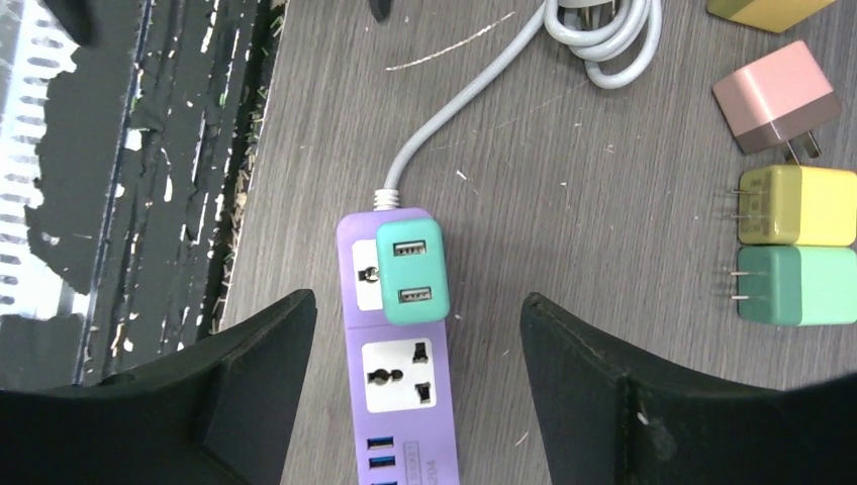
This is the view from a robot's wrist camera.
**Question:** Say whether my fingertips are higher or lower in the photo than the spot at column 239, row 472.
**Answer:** Higher.

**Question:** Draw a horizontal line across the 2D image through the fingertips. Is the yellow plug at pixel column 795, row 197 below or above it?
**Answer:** Above.

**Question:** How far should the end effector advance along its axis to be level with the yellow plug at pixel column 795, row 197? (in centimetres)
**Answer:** 7.8 centimetres.

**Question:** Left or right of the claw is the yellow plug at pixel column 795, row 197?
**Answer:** Right.

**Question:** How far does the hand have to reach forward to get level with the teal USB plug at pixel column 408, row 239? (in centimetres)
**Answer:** 2.7 centimetres.

